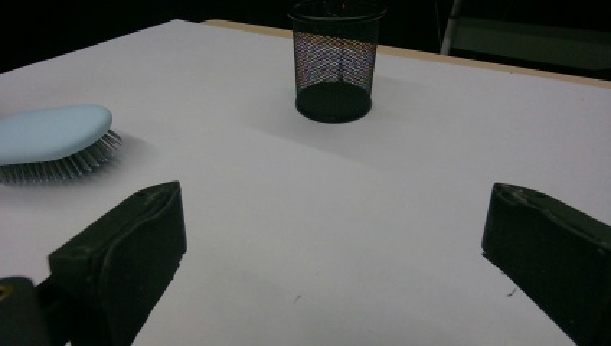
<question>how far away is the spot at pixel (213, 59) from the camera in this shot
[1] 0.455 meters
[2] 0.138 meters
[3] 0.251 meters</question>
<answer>[1]</answer>
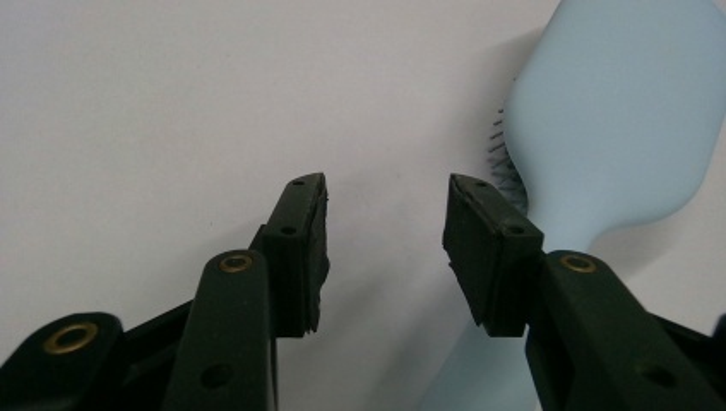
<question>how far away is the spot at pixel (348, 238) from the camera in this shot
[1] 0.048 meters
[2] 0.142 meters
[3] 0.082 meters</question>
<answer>[2]</answer>
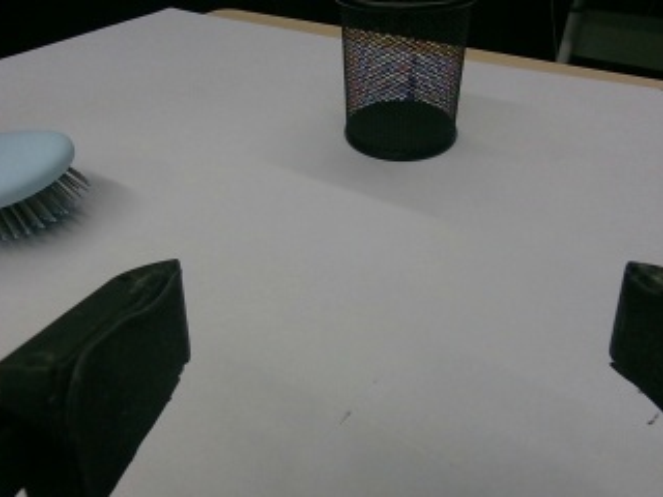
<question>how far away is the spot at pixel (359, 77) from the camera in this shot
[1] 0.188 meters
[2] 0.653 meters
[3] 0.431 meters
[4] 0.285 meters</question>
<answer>[4]</answer>
